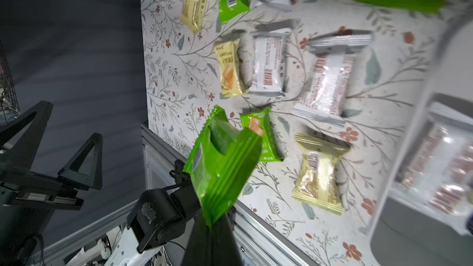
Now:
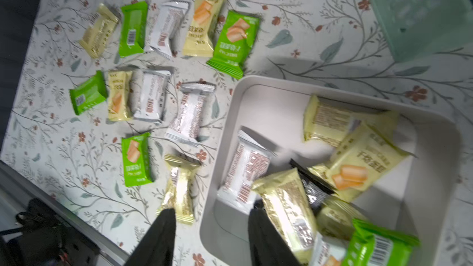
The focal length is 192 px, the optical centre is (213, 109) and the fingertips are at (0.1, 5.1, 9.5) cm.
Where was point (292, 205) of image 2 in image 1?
out of view
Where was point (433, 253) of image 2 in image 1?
out of view
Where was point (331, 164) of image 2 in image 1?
out of view
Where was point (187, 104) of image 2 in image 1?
[324, 71]
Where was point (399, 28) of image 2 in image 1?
out of view
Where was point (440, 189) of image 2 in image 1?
out of view
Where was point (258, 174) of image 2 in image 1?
out of view
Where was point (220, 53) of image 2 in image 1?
out of view
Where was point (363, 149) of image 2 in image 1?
out of view
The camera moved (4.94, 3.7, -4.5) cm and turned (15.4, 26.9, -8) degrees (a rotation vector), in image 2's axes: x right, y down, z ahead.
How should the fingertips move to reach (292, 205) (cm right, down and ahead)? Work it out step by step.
Match in image 1: out of view, so can't triangulate
Depth by eye ≈ 20.3 cm
Right of the camera ≈ 8.4 cm
Down from the camera ≈ 9.5 cm
Offset = (right, down, depth) − fingertips = (8.4, 9.5, 20.3) − (0.1, 5.1, 9.5) = (8.3, 4.4, 10.8) cm
If I closed now, would that point be between the fingertips? no
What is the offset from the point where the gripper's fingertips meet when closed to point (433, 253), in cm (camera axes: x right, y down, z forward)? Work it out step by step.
Match in image 1: out of view, so can't triangulate
Depth by eye ≈ 14.4 cm
Right of the camera ≈ 16.5 cm
Down from the camera ≈ 10.1 cm
Offset = (right, down, depth) − fingertips = (16.5, 10.1, 14.4) − (0.1, 5.1, 9.5) = (16.4, 5.0, 4.9) cm
If I closed now, would that point be between the fingertips? no
